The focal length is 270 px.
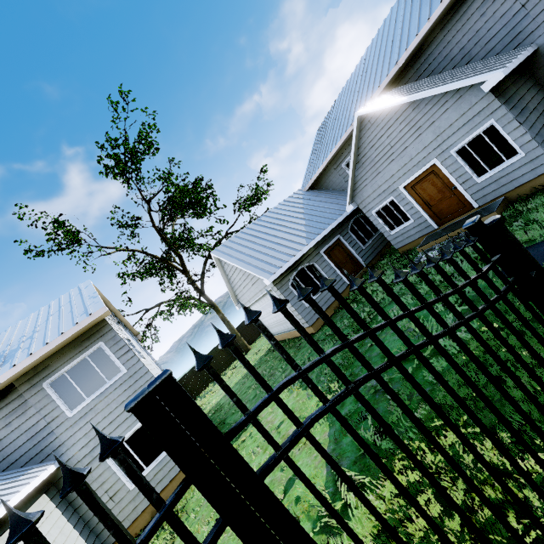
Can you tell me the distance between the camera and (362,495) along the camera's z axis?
1.63m

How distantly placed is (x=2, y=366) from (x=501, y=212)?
53.2ft

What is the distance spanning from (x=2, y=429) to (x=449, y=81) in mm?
17138

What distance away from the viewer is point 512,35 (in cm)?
855

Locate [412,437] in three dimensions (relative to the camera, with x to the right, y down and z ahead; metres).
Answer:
(2.23, 2.62, 4.32)

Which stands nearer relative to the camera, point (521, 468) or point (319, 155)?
point (521, 468)

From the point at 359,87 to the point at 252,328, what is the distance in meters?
19.7

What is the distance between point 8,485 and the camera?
6668 millimetres

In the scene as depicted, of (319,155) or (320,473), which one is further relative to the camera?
(319,155)

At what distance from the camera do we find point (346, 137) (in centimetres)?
1383

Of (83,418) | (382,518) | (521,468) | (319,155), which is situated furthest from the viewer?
(319,155)

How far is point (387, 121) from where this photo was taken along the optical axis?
32.0 feet

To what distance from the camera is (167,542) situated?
22.5 feet

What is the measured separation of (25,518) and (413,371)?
20.1 ft

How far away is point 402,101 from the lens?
8.81 metres

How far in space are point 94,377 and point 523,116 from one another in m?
15.4

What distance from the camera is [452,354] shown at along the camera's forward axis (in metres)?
5.41

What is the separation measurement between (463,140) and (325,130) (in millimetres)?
11440

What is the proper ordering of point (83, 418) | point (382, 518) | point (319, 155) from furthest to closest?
point (319, 155) > point (83, 418) > point (382, 518)

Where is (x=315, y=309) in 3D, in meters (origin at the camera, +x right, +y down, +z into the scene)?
(0.31, 0.27, 1.92)

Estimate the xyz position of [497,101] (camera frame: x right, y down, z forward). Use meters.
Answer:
(6.21, -4.69, 7.48)

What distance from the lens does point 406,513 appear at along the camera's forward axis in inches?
137

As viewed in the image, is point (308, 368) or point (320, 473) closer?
point (308, 368)
